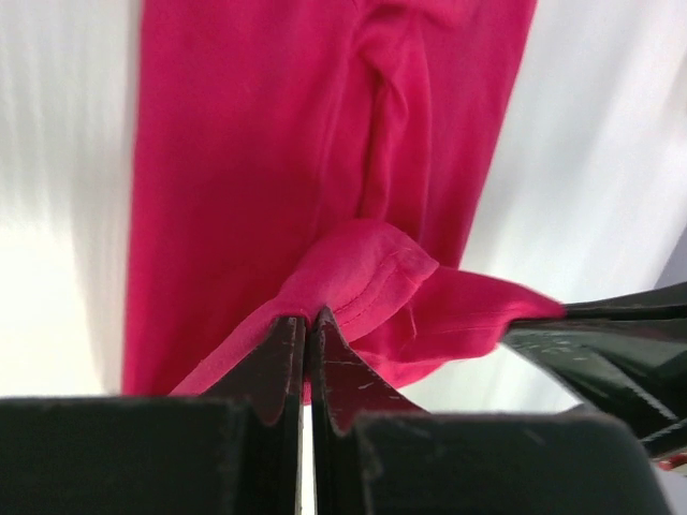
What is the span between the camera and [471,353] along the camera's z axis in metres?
0.23

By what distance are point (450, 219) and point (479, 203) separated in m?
0.03

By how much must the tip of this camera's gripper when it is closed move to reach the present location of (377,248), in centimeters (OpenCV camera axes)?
(2.6, -2.3, 4.2)

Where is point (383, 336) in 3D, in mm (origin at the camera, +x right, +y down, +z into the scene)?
(19, 39, 229)

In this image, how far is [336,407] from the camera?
73mm

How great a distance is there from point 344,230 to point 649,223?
18.31 inches

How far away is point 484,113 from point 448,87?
38mm

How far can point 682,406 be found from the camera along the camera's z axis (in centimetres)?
22.4

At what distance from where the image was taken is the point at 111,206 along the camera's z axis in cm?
17.6

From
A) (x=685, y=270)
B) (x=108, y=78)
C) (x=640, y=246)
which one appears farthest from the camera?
(x=685, y=270)

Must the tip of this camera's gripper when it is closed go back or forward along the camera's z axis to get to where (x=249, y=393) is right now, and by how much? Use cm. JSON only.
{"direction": "back", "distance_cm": 6.9}

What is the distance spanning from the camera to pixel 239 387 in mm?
81

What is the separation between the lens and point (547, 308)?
9.32 inches

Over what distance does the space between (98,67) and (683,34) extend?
0.45 m

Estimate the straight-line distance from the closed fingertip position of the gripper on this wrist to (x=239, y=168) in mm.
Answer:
83

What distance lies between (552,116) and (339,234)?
21.3 cm

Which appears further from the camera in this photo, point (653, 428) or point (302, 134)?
point (653, 428)

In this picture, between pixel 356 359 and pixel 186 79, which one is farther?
pixel 186 79

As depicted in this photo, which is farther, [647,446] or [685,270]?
[685,270]

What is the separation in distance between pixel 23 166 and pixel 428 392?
0.33 m

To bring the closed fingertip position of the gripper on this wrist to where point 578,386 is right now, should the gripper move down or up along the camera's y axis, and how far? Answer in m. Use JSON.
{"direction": "down", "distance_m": 0.046}

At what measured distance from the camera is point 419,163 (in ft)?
0.83

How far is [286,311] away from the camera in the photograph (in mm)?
139

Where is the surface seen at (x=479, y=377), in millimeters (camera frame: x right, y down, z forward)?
(125, 111, 441)

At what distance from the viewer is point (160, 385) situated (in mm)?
212

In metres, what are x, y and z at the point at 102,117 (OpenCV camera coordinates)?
(-0.088, -0.051, 0.161)

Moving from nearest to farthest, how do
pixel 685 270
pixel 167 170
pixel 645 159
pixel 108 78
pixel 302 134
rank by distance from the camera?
pixel 108 78, pixel 167 170, pixel 302 134, pixel 645 159, pixel 685 270
